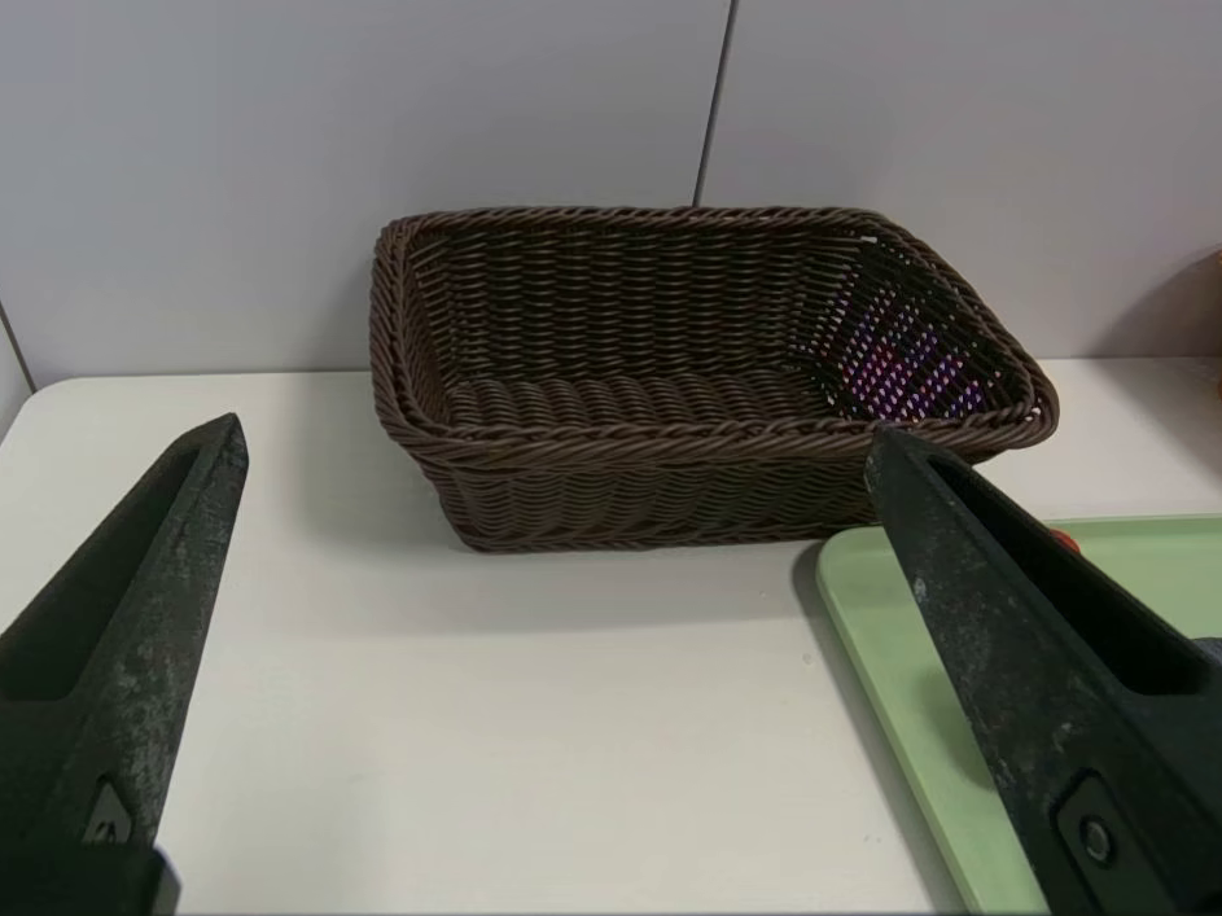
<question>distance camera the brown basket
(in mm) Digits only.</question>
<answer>517</answer>
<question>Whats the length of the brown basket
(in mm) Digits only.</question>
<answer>293</answer>
